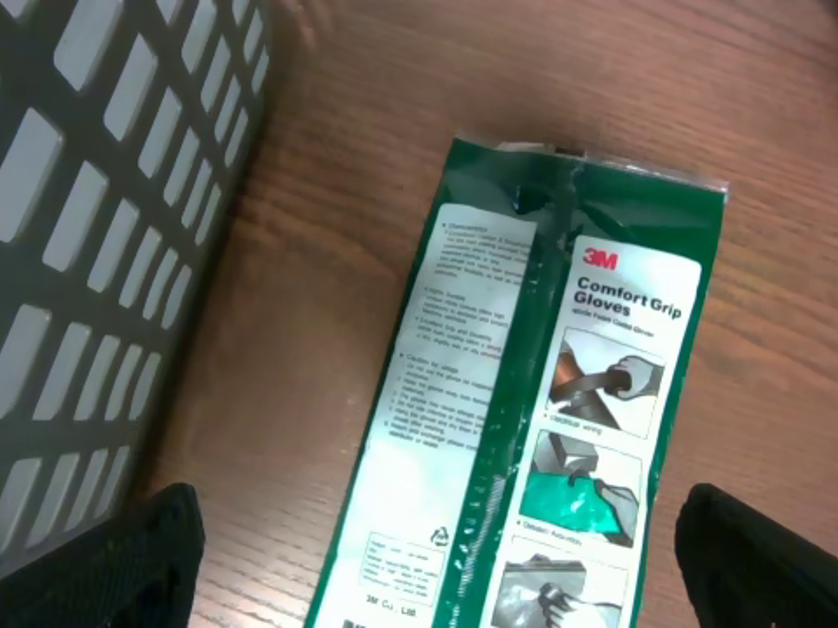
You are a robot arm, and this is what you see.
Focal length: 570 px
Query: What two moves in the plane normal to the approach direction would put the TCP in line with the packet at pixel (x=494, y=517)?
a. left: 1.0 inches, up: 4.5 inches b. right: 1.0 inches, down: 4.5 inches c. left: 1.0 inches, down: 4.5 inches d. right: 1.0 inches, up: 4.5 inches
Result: b
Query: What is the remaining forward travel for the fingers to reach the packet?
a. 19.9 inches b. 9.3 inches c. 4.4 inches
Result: c
